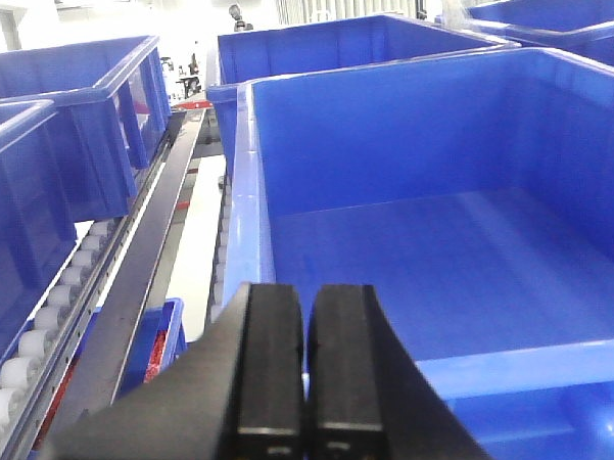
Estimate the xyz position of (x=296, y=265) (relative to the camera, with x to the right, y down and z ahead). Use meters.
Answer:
(-0.011, 0.036, 0.519)

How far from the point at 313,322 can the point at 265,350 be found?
13mm

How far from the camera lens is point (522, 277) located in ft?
1.49

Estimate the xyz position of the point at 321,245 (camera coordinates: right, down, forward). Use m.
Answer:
(0.015, 0.017, 0.539)

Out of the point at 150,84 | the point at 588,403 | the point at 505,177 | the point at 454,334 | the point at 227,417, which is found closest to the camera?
the point at 227,417

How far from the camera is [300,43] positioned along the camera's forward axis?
3.233 feet

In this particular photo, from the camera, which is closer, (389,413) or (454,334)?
(389,413)

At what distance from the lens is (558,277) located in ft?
1.48

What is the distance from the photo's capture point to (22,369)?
0.41 meters

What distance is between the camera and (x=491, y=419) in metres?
0.19

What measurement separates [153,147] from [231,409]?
0.82m

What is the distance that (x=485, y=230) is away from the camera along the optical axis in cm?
52.4

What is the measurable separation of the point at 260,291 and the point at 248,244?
133 mm

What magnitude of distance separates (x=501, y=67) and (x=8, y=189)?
1.640 feet

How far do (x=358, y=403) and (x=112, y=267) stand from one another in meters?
0.59

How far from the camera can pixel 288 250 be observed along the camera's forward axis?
0.53m

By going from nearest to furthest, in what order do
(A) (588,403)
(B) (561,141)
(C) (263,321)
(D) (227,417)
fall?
(D) (227,417) → (C) (263,321) → (A) (588,403) → (B) (561,141)

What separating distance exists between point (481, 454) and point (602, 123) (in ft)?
1.50

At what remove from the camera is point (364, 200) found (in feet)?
1.94

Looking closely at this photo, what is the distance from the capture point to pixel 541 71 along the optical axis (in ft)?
1.69

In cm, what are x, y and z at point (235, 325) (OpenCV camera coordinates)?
(-1.4, 1.9, 9.9)

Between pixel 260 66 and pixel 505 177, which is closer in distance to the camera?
pixel 505 177
